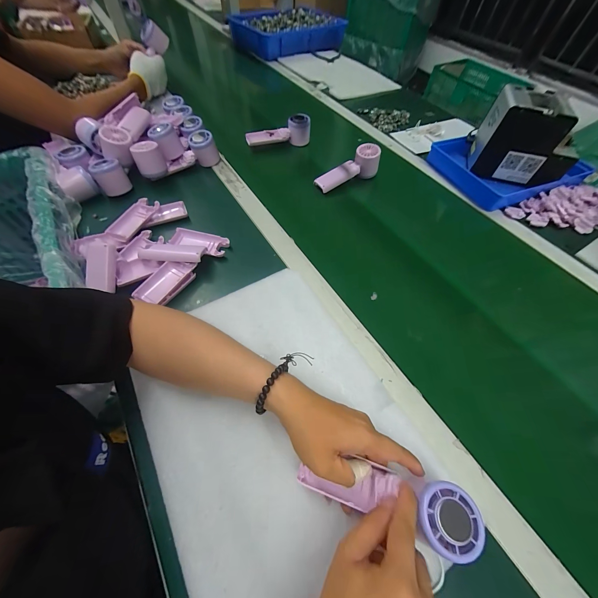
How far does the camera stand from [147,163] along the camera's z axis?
530mm

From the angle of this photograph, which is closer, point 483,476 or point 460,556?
point 460,556

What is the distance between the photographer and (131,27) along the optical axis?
4.939 feet

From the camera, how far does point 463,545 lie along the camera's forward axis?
21.6cm

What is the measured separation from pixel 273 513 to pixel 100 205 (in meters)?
0.606

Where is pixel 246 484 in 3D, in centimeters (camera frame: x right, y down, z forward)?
(-5.8, 20.3, 28.0)

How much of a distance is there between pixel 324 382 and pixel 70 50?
123.3 cm

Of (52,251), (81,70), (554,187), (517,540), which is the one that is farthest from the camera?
(81,70)

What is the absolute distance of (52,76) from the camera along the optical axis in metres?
0.799

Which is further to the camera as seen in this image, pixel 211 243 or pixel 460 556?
pixel 211 243

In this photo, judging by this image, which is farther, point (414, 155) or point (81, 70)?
point (81, 70)

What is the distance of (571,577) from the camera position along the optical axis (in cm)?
25.4

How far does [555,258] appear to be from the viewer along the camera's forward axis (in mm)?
503

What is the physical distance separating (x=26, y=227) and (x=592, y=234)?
1.236m

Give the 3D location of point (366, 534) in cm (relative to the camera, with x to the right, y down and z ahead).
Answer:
(5.7, 20.0, 21.7)

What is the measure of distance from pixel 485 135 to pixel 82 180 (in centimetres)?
88.6

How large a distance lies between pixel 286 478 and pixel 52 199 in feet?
1.835

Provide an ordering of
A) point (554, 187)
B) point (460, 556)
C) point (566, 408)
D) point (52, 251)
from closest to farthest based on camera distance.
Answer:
1. point (460, 556)
2. point (52, 251)
3. point (566, 408)
4. point (554, 187)

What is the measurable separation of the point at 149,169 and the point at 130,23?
175.1 centimetres

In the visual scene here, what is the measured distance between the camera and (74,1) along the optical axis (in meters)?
1.219

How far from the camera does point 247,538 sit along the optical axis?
0.258m

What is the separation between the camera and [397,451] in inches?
9.79

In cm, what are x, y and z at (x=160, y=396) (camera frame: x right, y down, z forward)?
(-17.3, 12.2, 31.9)
